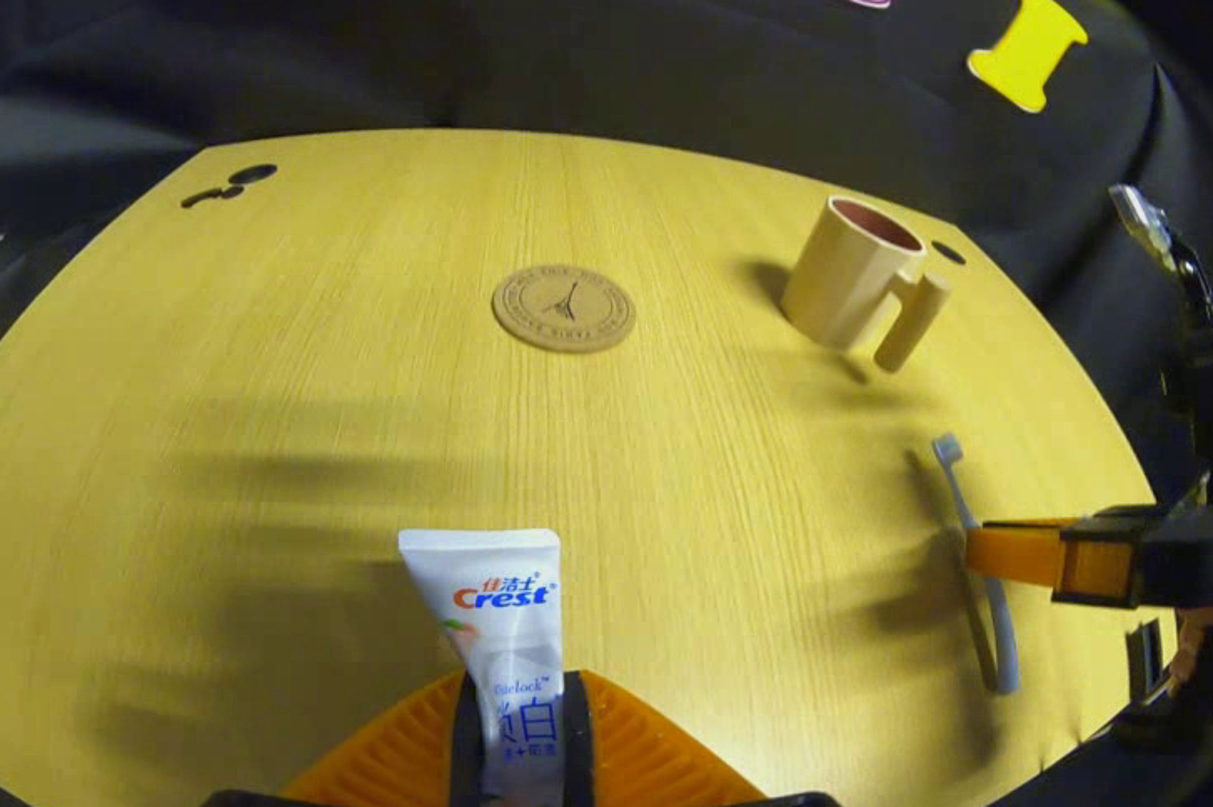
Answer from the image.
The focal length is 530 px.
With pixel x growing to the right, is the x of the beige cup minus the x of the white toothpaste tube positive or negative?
Positive.
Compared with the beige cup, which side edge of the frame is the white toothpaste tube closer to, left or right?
Left.
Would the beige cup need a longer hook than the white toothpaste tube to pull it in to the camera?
Yes.
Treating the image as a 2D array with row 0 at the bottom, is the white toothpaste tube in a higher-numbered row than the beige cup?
No.
